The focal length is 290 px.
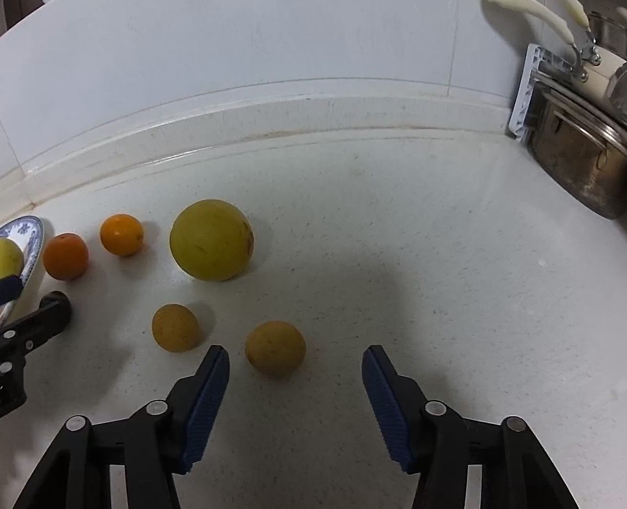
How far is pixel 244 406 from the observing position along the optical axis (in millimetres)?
121

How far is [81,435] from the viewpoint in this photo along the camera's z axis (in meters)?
0.049

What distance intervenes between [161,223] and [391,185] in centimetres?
19.4

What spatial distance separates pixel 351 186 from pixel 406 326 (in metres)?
0.133

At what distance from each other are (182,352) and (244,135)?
24.0 centimetres

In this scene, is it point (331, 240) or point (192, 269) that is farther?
point (331, 240)

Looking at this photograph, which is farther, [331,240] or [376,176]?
[376,176]

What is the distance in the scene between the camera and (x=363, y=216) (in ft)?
0.701

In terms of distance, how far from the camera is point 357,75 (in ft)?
0.934

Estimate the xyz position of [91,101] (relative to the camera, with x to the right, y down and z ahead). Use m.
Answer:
(-0.234, -0.171, 0.215)

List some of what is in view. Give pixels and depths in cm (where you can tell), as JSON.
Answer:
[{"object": "tiled wall", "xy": [244, 40], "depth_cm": 22.9}, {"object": "stainless-steel pot", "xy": [586, 169]}, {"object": "small dull-yellow fruit", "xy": [275, 348], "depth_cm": 11.9}]

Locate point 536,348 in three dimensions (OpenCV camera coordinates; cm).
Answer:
(13.9, 5.5, 13.5)

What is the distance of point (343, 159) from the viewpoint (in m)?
0.273

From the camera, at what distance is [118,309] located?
155 millimetres

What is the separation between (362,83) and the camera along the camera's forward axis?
290mm

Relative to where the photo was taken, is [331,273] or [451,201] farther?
[451,201]

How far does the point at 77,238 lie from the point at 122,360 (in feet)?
0.346

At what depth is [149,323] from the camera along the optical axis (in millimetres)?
149
